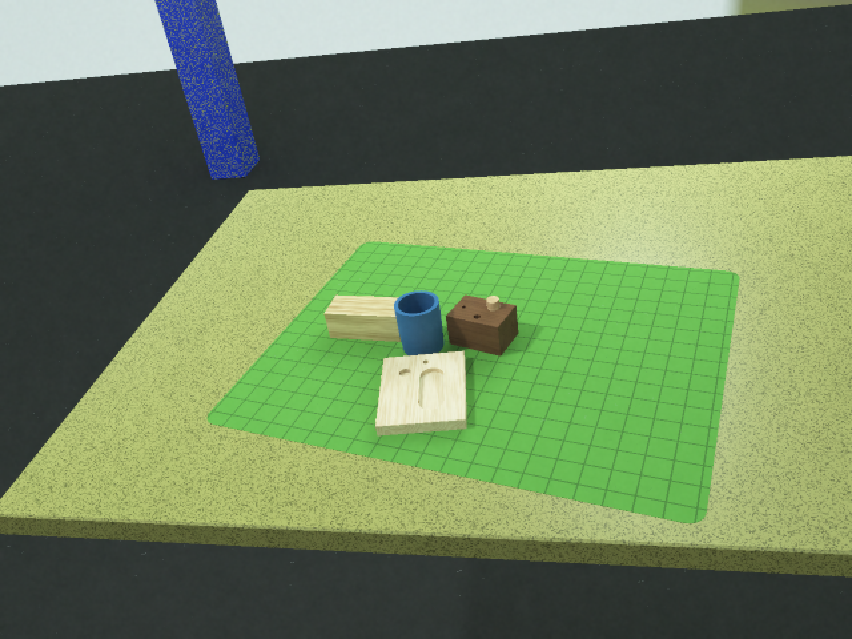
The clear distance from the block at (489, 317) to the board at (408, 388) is 2 centimeters.
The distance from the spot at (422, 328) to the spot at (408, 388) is 7 centimeters.
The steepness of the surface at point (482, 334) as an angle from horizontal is 90°.
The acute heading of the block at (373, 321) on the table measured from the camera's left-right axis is 15°.
